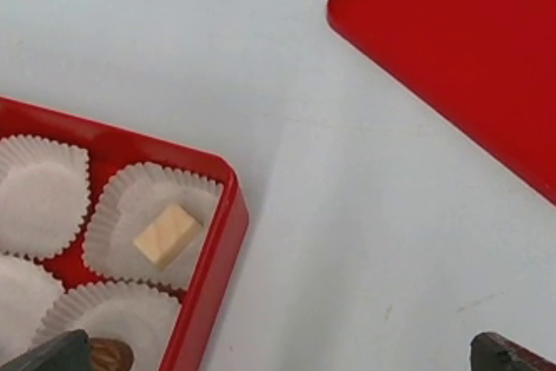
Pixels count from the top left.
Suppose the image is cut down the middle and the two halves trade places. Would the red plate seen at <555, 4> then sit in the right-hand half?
No
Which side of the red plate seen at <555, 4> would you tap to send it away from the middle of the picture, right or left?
Left
